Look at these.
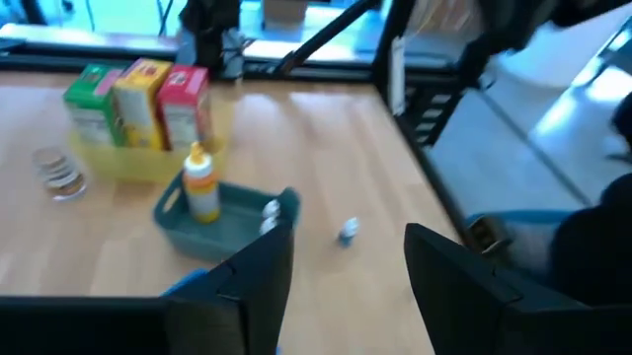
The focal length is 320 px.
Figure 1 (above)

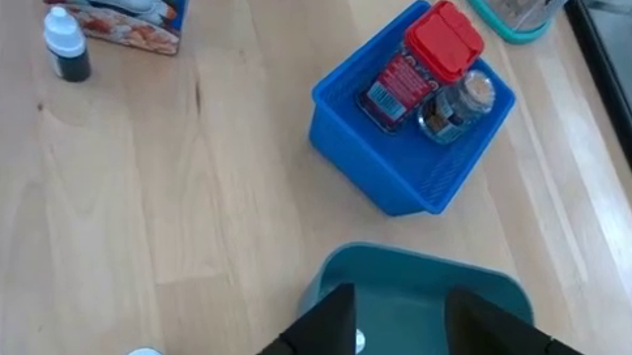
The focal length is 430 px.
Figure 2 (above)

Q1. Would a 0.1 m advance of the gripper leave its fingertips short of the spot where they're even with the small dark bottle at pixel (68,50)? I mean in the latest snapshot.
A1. yes

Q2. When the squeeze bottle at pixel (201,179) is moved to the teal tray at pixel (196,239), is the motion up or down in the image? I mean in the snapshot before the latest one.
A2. down

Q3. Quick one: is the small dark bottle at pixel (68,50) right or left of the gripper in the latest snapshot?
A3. left

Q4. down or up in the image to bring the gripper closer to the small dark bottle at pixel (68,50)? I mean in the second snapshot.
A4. up

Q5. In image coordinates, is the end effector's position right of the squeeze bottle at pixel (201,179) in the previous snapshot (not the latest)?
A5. yes

